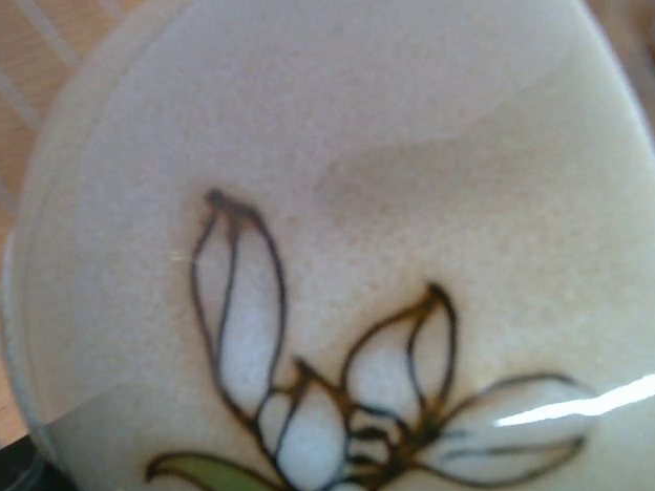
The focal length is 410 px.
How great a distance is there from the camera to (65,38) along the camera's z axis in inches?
8.12

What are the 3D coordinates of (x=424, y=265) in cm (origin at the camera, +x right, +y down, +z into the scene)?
(6.5, 1.4, 27.7)

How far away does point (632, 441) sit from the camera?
264mm

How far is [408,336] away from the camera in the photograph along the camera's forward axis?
273mm

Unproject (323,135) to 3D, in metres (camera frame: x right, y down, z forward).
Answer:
(-0.003, -0.077, 0.289)

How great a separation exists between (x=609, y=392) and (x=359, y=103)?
0.834 feet

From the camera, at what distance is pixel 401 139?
28.5 cm

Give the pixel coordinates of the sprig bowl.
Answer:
(326, 244)

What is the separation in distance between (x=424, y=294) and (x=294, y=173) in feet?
0.40

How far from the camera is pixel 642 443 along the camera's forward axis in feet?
0.86

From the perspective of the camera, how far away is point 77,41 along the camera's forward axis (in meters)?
0.21

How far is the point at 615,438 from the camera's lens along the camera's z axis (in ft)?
0.87

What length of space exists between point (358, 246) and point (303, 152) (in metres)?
0.08

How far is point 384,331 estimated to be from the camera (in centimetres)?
27.1

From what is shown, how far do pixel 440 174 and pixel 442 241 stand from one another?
4.7 cm
